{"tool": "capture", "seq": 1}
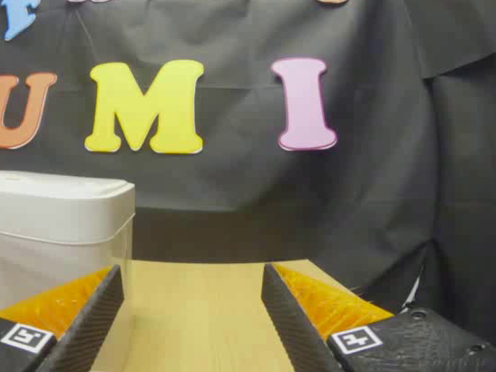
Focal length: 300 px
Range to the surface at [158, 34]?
764 mm

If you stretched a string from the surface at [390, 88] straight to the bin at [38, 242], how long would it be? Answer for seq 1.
934 mm

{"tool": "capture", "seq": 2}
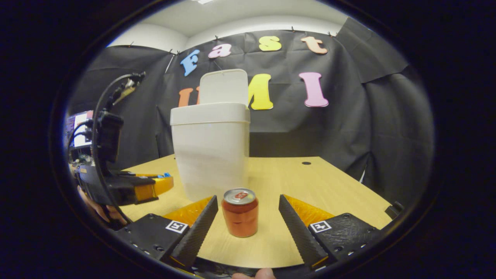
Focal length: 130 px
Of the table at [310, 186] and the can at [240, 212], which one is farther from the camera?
the table

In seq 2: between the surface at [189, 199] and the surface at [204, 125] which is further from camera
the surface at [189, 199]

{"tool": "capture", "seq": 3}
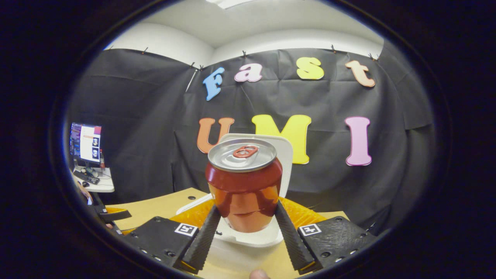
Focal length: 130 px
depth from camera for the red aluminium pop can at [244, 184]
76 mm

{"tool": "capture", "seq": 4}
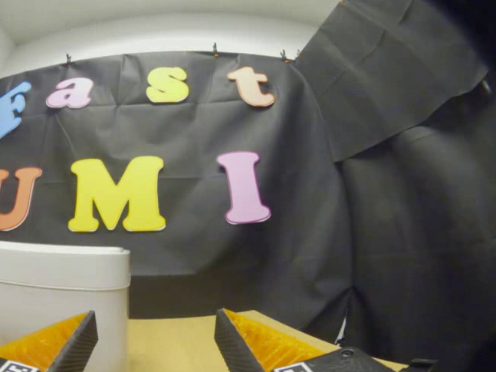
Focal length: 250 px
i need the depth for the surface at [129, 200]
789 mm

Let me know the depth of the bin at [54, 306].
166 mm

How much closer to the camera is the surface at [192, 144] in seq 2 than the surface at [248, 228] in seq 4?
607 mm

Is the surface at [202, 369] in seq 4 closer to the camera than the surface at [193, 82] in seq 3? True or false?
true

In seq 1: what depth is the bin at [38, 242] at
198 mm

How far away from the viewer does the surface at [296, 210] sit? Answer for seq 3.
96 mm

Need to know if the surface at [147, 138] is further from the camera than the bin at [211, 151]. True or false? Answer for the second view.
true

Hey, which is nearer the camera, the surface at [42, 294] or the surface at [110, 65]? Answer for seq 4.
the surface at [42, 294]

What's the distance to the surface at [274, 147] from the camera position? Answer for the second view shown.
829 mm

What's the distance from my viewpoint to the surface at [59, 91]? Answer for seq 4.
841 mm

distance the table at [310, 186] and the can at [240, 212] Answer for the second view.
324 mm

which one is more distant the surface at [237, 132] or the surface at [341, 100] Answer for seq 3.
the surface at [237, 132]

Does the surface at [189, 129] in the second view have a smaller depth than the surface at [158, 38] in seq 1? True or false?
true

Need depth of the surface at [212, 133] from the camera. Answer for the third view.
895 mm

